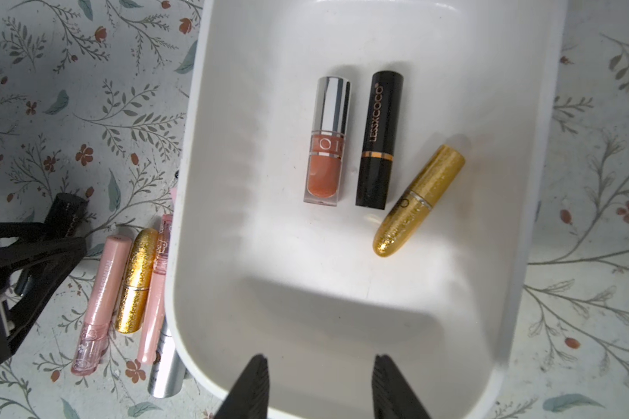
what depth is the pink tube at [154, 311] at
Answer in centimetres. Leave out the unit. 21.7
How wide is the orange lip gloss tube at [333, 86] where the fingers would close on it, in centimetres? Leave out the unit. 2.2
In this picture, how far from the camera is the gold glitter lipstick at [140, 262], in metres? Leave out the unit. 0.218
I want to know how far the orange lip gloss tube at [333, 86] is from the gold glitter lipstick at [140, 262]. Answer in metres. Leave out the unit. 0.184
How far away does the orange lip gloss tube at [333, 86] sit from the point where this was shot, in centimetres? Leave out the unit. 18.3
